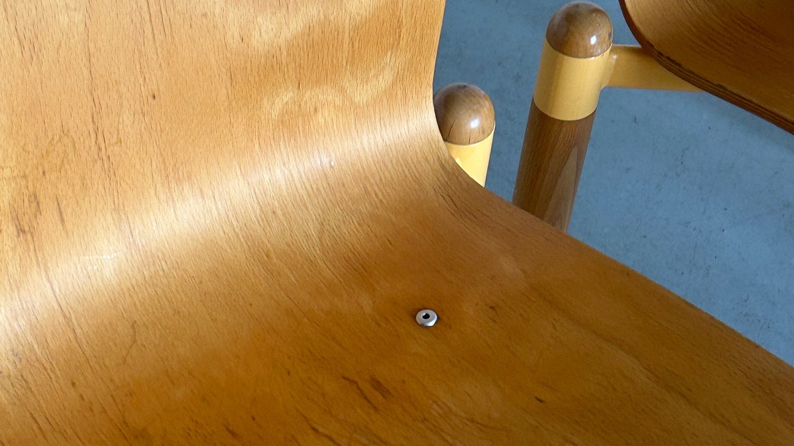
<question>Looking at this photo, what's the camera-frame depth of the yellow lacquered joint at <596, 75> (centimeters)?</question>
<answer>~107.6 centimetres.</answer>
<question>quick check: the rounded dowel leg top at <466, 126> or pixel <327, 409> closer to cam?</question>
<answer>Pixel <327, 409>.</answer>
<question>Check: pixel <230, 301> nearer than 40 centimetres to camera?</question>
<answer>Nope.</answer>
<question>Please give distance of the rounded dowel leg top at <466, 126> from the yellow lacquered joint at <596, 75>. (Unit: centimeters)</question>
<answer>~12.3 centimetres.</answer>
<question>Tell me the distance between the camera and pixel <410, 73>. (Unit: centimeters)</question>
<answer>~92.7 centimetres.</answer>
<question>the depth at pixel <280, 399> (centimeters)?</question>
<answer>~84.5 centimetres.</answer>
